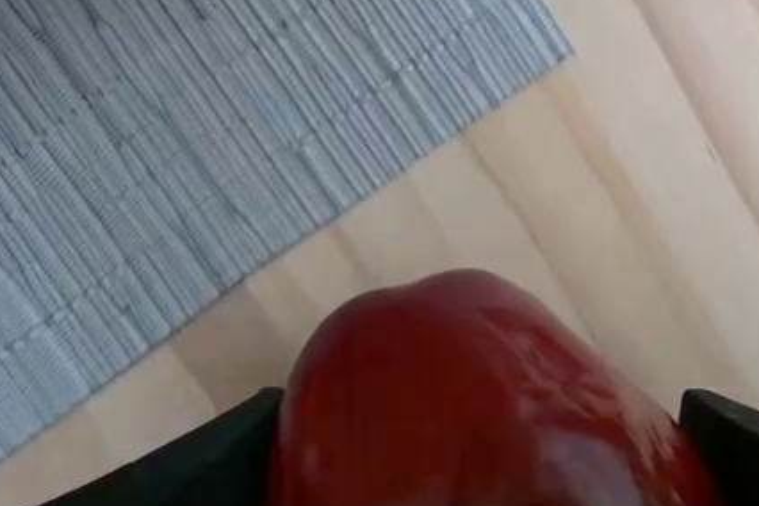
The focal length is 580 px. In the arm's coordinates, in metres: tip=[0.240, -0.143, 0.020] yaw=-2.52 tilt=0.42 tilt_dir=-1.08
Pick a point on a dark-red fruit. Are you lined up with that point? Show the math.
Dark-red fruit: at (487, 453)
Going straight down, the gripper lands at: (495, 409)
Error right in the picture: about -0.007 m
Error up in the picture: about -0.003 m
Picture right, in the arm's axes = (cos(yaw), sin(yaw)) = (cos(-2.52), sin(-2.52)) = (-0.813, -0.582)
Picture up, in the arm's axes = (-sin(yaw), cos(yaw)) = (0.582, -0.813)
Move = error right * picture right + error up * picture up = -0.007 * (-0.813, -0.582) + (-0.003) * (0.582, -0.813) = (0.004, 0.007) m
Goal = tip + move = (0.240, -0.143) + (0.004, 0.007) = (0.244, -0.136) m
Length of the move = sqrt(0.004^2 + 0.007^2) = 0.008 m
Lined up (within 0.02 m)? 0.008 < 0.02, so yes
